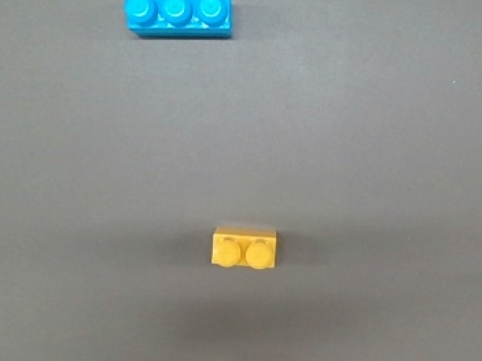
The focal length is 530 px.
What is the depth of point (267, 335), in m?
0.584
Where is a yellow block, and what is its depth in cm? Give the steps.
Pixel: (236, 246)
Edges: (213, 246), (275, 251)
Size in pixels = sqrt((275 - 213)^2 + (251 - 246)^2) = 62 px
Real size: about 6.0 cm
Depth = focal length * real size / size in pixels = 530 * 6.0 / 62 = 51.3 cm
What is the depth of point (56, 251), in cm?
56.0
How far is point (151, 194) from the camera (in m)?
0.551
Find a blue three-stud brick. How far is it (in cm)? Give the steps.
Pixel: (154, 13)
Edges: (125, 15), (230, 15)
Size in pixels = 230 - 125 = 105 px
Real size: about 9.3 cm
Depth = focal length * real size / size in pixels = 530 * 9.3 / 105 = 46.9 cm
